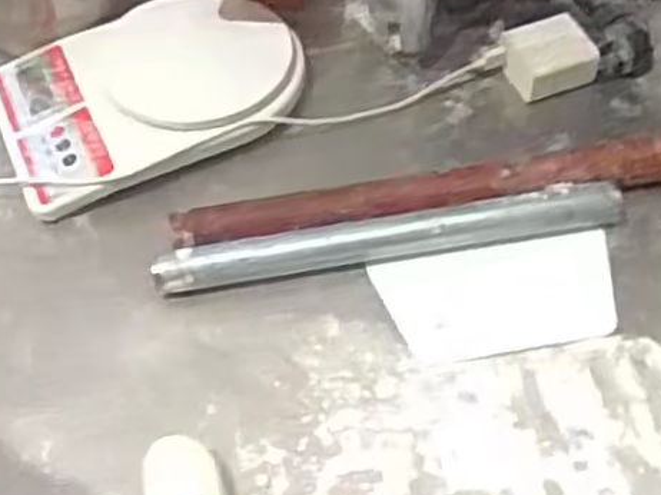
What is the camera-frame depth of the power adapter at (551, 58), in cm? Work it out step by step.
Edges: (504, 73), (596, 45)
Actual size across the view ≈ 7.0 cm
Size in the image = √((596 - 504)² + (73 - 45)²) = 96 px
Focal length ≈ 910 px
Distance = focal length × actual size / size in the image = 910 × 7.0 / 96 = 66.4 cm
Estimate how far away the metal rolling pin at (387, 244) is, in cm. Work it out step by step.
Edges: (151, 277), (623, 200)
Actual size across the view ≈ 30.3 cm
Size in the image = √((623 - 151)² + (277 - 200)²) = 478 px
Distance = focal length × actual size / size in the image = 910 × 30.3 / 478 = 57.7 cm
